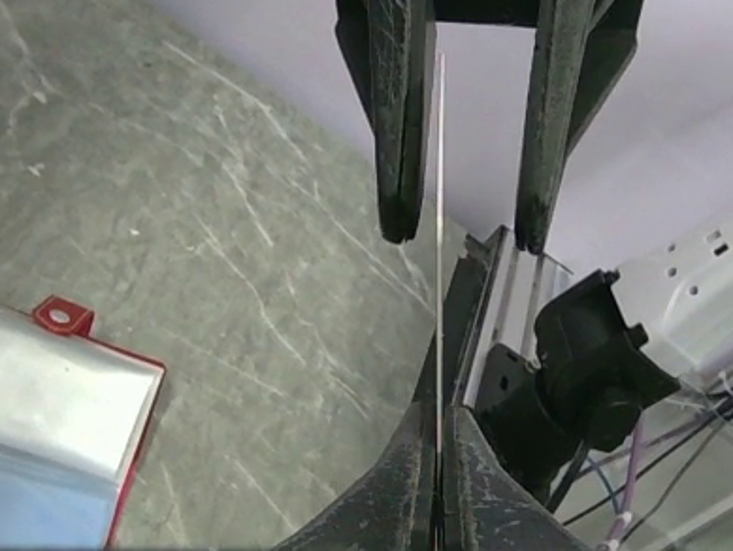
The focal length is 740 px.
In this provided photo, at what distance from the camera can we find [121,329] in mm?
428

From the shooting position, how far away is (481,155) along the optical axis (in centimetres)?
71.7

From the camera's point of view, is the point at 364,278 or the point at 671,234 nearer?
the point at 364,278

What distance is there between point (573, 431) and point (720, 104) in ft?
1.18

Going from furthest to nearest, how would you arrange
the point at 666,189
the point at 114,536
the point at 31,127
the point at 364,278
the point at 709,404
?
the point at 709,404, the point at 666,189, the point at 364,278, the point at 31,127, the point at 114,536

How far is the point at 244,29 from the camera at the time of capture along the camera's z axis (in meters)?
0.71

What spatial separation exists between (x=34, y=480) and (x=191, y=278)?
6.95 inches

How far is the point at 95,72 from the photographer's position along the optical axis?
0.57m

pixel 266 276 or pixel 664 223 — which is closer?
pixel 266 276

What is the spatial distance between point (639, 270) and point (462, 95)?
1.047 feet

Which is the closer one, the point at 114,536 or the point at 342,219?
the point at 114,536

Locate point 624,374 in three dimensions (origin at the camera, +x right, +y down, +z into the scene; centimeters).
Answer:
(15.0, 5.7, 41.3)

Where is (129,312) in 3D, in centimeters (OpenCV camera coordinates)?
(-13.5, 2.2, 43.9)

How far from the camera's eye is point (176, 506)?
370mm

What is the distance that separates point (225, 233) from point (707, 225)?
31.6cm

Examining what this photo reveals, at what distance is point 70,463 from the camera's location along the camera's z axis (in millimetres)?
347

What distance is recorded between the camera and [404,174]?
0.413 ft

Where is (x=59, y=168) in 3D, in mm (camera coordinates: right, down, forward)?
(-190, -65, 488)

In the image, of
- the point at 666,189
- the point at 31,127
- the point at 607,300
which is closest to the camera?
the point at 607,300

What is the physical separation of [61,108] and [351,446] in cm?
30.1

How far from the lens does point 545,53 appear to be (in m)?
0.12

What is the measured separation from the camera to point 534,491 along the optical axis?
1.595 ft

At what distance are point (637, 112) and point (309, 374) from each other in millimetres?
395
